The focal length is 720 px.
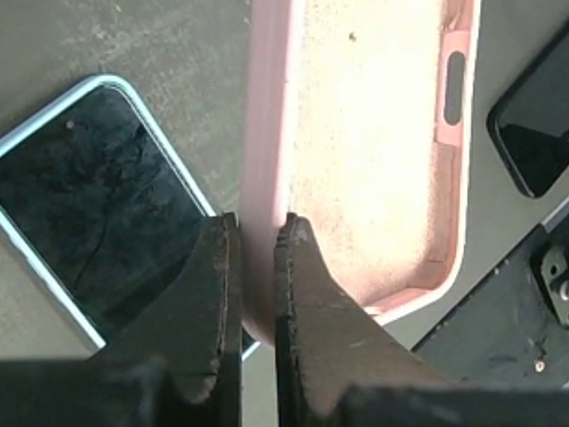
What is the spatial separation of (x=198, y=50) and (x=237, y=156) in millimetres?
54

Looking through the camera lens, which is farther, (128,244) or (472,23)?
(128,244)

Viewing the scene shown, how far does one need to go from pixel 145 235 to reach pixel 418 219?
0.159 meters

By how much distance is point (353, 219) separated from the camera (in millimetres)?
169

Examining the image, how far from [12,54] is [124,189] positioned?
72 mm

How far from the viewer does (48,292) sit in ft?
1.010

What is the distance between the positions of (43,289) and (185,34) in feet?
0.418

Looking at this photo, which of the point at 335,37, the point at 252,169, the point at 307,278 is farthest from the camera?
the point at 335,37

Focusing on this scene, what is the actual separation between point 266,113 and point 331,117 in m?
0.031

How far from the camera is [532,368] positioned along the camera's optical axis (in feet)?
1.609

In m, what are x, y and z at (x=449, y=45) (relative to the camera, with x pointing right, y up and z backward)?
(0.042, 0.043, -0.181)

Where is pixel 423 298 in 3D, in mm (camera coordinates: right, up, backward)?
(34, -21, -183)

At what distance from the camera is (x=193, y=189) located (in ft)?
1.062

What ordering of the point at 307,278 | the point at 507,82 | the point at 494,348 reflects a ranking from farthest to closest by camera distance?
the point at 494,348 > the point at 507,82 > the point at 307,278

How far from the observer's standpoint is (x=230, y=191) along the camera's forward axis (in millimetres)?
347

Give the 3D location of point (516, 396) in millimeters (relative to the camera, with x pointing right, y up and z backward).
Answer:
(11, -8, -34)

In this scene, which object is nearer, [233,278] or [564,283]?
[233,278]

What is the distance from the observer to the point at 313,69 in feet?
0.489

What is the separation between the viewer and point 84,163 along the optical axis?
29.4cm

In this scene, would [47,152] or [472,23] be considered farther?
[47,152]

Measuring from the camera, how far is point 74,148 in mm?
291

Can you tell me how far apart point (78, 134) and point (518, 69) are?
28.1 centimetres

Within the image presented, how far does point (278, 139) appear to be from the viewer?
0.127 metres
